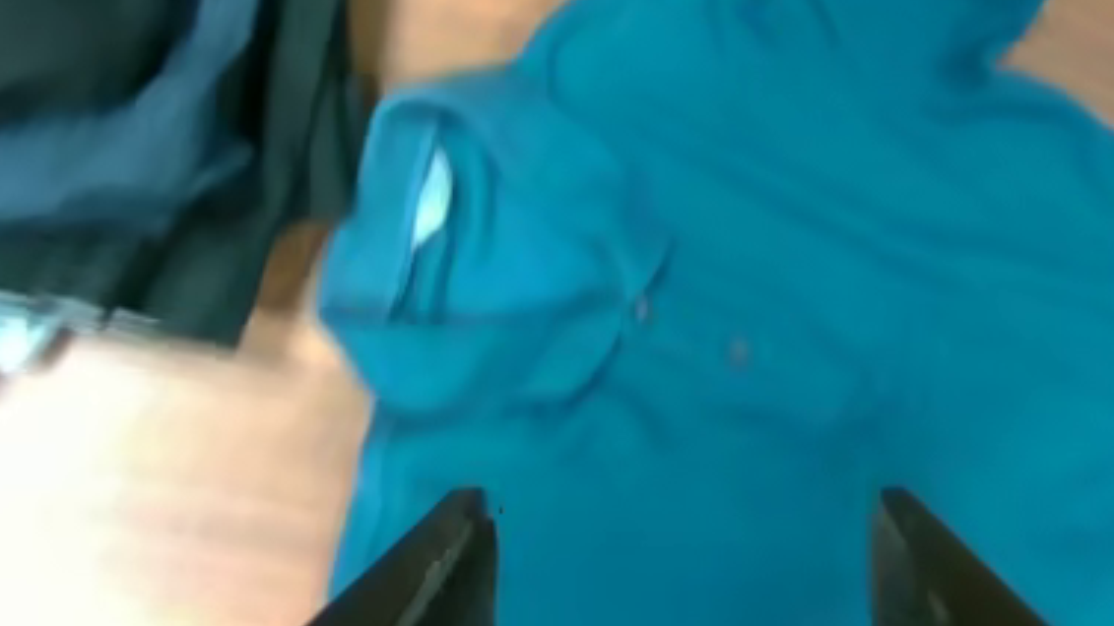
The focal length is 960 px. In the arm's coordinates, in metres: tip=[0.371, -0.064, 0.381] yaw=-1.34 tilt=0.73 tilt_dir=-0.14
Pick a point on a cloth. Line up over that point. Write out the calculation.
Cloth: at (757, 270)
Spot straight below the gripper: (432, 429)
Offset right in the picture ≈ 0.168 m
Offset up in the picture ≈ 0.087 m
Picture right, in the arm's axes = (cos(yaw), sin(yaw)) = (cos(-1.34), sin(-1.34)) = (0.229, -0.973)
Picture up, in the arm's axes = (-sin(yaw), cos(yaw)) = (0.973, 0.229)
Move = offset right × picture right + offset up × picture up = 0.168 × (0.229, -0.973) + 0.087 × (0.973, 0.229) = (0.123, -0.144) m
New position = tip + move = (0.371, -0.064) + (0.123, -0.144) = (0.494, -0.208) m
Length of the move = √(0.123² + (-0.144)²) = 0.189 m
Lined up before the move (within 0.02 m)? 0.189 ≥ 0.02, so no
